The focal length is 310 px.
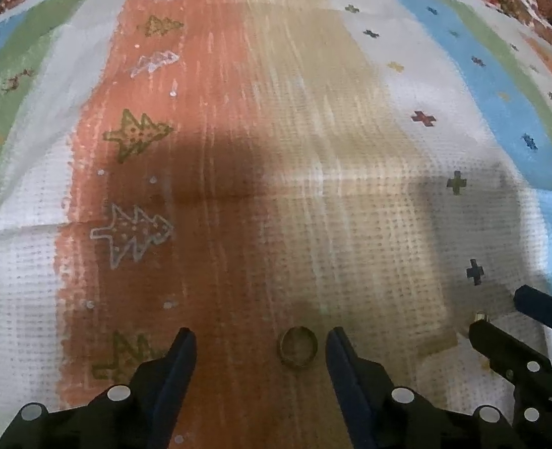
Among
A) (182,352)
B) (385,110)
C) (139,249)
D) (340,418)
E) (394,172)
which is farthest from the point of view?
(385,110)

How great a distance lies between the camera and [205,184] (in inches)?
6.16

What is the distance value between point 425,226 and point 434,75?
159 mm

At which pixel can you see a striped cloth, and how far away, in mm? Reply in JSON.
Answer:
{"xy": [305, 139], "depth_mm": 175}

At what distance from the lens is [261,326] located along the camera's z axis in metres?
0.13

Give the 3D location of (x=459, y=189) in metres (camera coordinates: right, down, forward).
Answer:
(0.117, -0.025, 0.173)

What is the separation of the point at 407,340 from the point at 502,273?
0.280 ft

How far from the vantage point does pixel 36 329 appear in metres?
0.11

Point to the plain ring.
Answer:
(296,348)

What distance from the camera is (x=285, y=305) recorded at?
137 millimetres

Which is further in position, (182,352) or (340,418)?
(340,418)

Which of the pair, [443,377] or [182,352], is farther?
[443,377]

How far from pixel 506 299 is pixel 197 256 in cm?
18.4

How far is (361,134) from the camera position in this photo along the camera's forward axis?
18.2 cm

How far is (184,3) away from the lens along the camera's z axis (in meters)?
0.23

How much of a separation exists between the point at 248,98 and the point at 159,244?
0.11 metres

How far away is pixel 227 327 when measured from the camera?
0.13m

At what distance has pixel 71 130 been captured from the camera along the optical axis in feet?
0.53

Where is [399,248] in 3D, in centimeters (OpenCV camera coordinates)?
(6.5, 1.2, 15.5)
